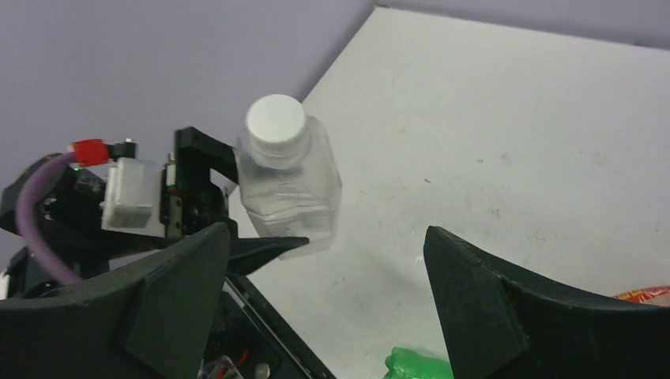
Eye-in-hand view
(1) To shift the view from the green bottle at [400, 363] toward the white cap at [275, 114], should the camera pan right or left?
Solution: Left
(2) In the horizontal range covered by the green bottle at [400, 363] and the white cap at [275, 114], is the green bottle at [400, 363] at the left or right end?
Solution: Right
